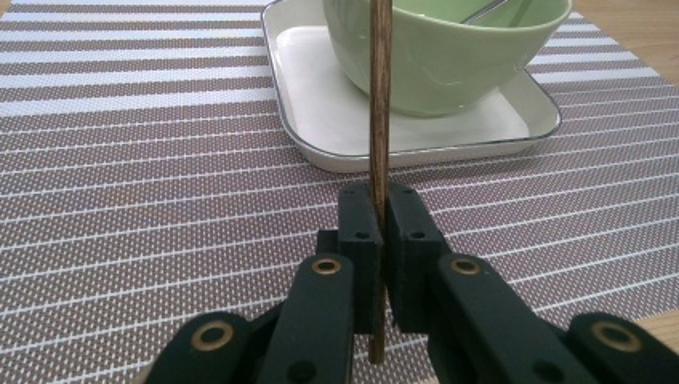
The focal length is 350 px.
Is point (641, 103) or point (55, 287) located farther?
point (641, 103)

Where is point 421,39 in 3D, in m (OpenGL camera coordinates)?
(0.033, 0.061, -0.138)

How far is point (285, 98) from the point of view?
0.616 feet

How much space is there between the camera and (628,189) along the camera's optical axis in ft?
0.609

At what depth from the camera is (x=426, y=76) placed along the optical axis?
15.7 centimetres

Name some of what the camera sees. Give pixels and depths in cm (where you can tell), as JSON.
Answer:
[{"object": "green bowl", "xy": [441, 55], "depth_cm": 14.4}, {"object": "stick", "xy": [378, 120]}]

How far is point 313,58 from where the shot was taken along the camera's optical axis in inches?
8.67

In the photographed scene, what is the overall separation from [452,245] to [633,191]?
4.58 inches

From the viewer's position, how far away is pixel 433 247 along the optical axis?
0.251ft

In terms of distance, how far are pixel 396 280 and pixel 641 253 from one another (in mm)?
151

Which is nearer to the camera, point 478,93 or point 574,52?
point 478,93

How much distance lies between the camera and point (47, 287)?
0.122 metres

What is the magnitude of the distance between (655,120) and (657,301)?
145 millimetres

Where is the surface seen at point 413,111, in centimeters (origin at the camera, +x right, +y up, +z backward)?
(4.0, 4.3, -18.6)

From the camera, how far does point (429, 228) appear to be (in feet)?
0.267

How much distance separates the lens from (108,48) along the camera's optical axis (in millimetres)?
208

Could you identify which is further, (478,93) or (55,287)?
(478,93)

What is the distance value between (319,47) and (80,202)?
162 millimetres
